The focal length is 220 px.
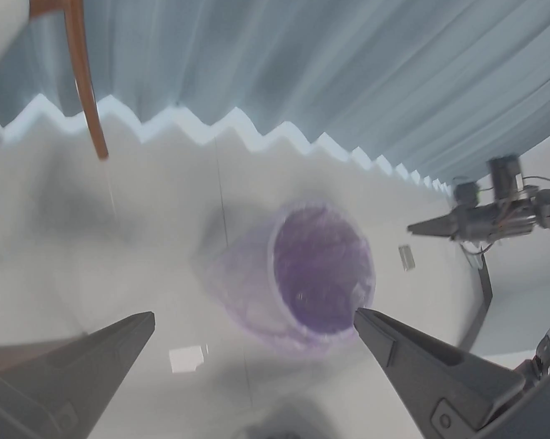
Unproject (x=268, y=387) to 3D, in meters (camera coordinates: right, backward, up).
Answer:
(-0.005, -0.454, -0.415)

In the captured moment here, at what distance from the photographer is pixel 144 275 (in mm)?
402

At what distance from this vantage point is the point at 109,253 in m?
0.374

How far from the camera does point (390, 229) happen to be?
89.3 cm

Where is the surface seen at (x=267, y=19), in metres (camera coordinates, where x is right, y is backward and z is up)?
(-0.003, -0.340, 0.411)

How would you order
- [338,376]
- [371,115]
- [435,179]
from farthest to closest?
1. [435,179]
2. [371,115]
3. [338,376]

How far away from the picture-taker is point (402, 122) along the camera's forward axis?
73.0 centimetres

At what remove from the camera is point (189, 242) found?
48.2 centimetres

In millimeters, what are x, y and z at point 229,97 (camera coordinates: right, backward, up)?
(-116, -515, 328)

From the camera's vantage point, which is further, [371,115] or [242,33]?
[371,115]

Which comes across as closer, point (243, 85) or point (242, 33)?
point (242, 33)

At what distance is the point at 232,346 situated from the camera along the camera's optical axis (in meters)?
0.460

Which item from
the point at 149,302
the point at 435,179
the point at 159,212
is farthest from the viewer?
the point at 435,179

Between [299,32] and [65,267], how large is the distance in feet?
2.484

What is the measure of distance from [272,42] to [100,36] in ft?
1.233

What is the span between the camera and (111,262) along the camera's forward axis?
0.371 m

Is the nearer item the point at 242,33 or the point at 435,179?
the point at 242,33

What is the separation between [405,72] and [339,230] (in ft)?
1.682

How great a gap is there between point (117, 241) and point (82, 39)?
38.3cm

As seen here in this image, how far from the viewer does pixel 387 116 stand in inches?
29.14

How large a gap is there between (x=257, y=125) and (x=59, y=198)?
609mm

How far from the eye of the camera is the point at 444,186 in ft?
4.977

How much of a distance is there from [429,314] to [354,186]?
2.211ft
